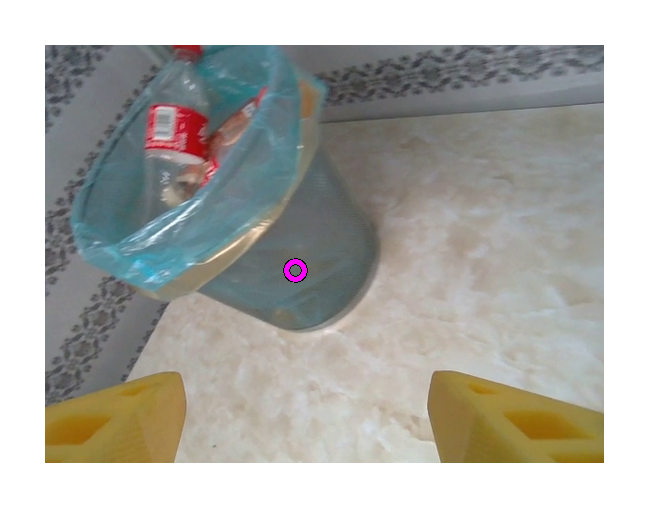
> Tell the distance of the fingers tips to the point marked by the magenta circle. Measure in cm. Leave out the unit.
30.5
